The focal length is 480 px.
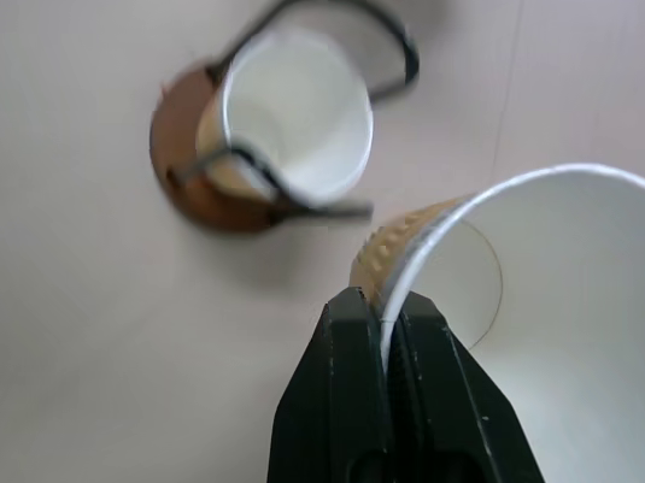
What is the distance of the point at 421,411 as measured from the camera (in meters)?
0.06

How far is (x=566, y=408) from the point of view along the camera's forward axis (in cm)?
12.2

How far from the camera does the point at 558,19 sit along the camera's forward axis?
1.467ft

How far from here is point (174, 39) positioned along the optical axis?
27.1 centimetres

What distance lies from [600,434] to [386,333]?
70mm

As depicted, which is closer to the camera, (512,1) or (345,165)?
(345,165)

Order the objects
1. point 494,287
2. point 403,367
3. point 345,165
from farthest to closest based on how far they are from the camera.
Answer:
point 345,165, point 494,287, point 403,367

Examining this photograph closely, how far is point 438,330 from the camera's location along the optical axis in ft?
0.24

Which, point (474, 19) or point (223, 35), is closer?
point (223, 35)

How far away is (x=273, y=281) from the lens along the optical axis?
0.31m

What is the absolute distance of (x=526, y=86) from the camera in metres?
0.43

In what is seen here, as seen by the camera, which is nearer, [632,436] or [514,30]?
[632,436]

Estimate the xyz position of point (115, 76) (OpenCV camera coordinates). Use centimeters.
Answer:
(-11.3, -9.0, 25.7)

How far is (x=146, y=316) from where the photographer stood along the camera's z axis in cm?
27.4

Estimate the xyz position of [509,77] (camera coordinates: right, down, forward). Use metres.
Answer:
(0.164, -0.144, 0.417)

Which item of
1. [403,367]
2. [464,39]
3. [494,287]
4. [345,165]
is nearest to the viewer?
[403,367]

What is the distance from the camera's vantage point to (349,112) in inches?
9.11

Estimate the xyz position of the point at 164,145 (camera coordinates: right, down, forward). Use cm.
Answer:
(-8.8, -5.4, 26.4)

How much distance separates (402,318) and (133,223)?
0.740 ft

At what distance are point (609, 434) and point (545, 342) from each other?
0.107ft

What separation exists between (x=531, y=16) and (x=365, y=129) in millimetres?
301

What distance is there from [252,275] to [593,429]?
22.1 centimetres

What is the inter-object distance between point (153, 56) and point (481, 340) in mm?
229
